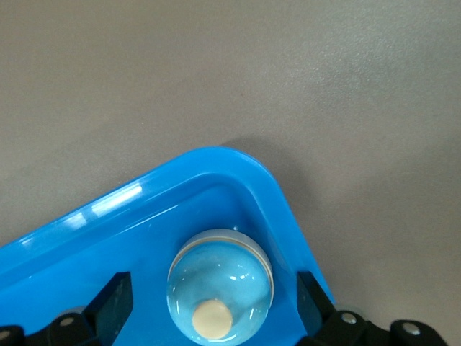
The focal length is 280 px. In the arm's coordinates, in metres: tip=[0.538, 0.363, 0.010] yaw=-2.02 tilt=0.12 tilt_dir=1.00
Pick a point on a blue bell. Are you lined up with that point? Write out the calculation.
Blue bell: at (220, 285)
Where the gripper would land: (213, 275)
Error right in the picture ≈ 0.008 m
Error up in the picture ≈ 0.007 m (as if seen from straight overhead; perspective puts the point's pixel below the landing spot)
Picture right, in the arm's axes = (cos(yaw), sin(yaw)) = (cos(-2.02), sin(-2.02)) = (-0.434, -0.901)
Picture up, in the arm's axes = (-sin(yaw), cos(yaw)) = (0.901, -0.434)
Move = error right · picture right + error up · picture up = 0.008 · (-0.434, -0.901) + 0.007 · (0.901, -0.434) = (0.003, -0.010) m
Goal = tip + move = (0.538, 0.363) + (0.003, -0.010) = (0.541, 0.353) m
Distance to move = √(0.003² + (-0.010)²) = 0.010 m
Lined up (within 0.02 m)? 0.010 < 0.02, so yes
